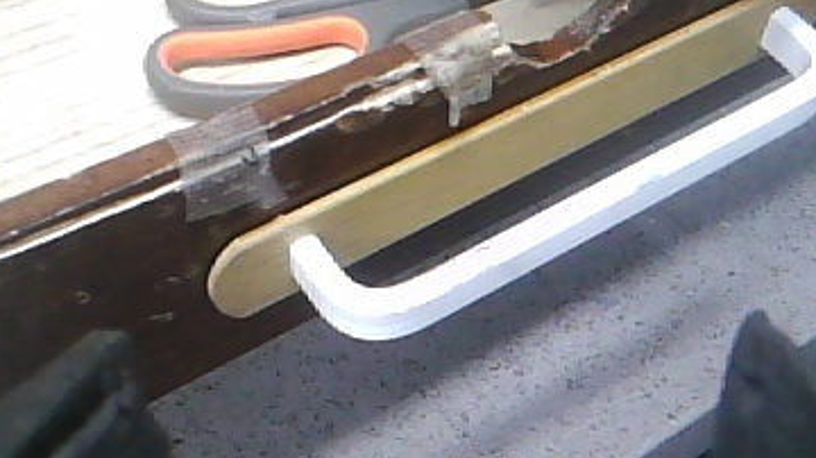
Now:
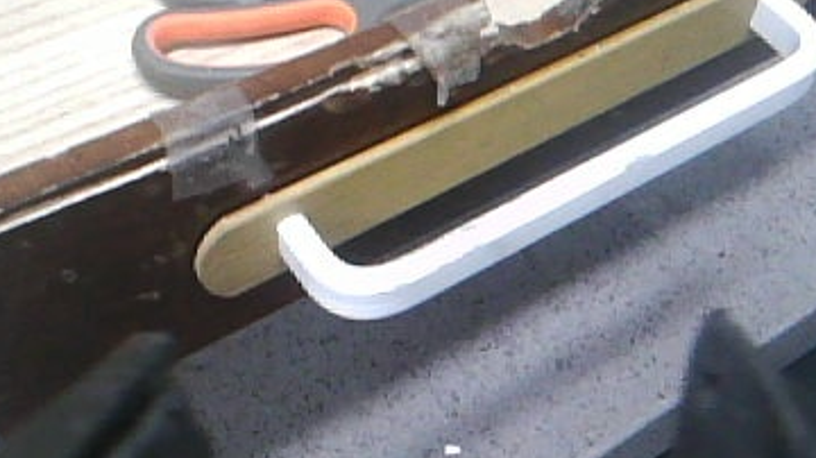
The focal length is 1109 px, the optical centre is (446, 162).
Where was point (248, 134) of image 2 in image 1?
[261, 155]
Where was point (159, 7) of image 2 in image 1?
[172, 26]
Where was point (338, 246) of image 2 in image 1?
[351, 266]
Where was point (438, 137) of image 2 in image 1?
[451, 157]
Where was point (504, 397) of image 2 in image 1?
[514, 416]
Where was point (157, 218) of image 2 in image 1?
[171, 239]
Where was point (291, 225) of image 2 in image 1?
[304, 246]
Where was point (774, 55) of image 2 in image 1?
[785, 74]
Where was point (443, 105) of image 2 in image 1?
[455, 125]
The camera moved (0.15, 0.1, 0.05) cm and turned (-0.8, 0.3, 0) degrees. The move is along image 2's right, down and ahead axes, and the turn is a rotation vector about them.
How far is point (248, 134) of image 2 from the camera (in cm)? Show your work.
In image 1: (261, 155)
Lens distortion: small
With the camera's turn undone = (261, 155) rotated by (0.8, -0.3, 0) degrees = (255, 139)
Shift in x = 255 - 248 = 7 px, too small to triangulate
Depth by eye ~ 24.0 cm
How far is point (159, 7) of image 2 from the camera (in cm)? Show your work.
In image 1: (172, 26)
Lens distortion: small
With the camera's turn undone = (172, 26) rotated by (0.8, -0.3, 0) degrees = (165, 10)
Shift in x = 165 - 159 = 6 px, too small to triangulate
Depth by eye ~ 35.7 cm
